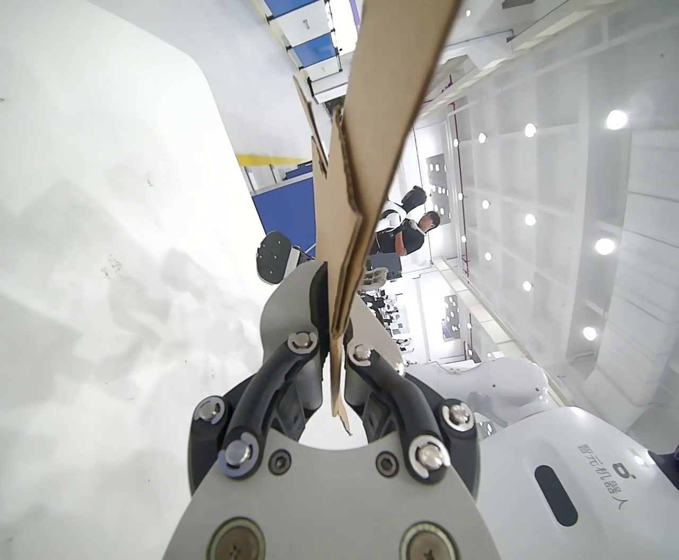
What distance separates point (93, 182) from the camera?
0.25 meters

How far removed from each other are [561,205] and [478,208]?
241.3cm

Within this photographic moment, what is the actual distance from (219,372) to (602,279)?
626.0cm

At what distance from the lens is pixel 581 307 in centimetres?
461.2

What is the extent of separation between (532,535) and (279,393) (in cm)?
38.8

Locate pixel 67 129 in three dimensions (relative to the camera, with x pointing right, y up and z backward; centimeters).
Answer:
(-26.6, 15.8, -23.0)

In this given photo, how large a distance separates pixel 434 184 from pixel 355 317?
8345mm

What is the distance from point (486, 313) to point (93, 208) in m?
8.31

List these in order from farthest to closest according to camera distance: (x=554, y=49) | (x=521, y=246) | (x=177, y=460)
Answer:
(x=521, y=246) > (x=554, y=49) > (x=177, y=460)

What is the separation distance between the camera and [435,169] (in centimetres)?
720.7

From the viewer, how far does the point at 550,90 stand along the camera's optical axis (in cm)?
415.4

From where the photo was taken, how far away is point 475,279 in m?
7.52

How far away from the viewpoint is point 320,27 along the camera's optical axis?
4207 mm

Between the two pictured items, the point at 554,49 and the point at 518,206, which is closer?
the point at 554,49

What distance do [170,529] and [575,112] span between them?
21.036 ft

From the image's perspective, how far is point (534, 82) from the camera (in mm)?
4397

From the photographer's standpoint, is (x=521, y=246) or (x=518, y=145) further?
(x=521, y=246)

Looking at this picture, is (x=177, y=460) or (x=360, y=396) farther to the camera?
(x=177, y=460)

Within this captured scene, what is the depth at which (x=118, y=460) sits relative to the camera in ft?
0.72

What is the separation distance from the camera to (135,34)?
0.33 m

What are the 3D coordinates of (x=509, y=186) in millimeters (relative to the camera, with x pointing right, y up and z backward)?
(4078, 2280, -5615)

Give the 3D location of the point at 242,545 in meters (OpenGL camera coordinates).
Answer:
(-0.017, -0.050, -0.046)

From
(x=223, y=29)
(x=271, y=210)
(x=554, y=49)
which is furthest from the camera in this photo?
(x=554, y=49)
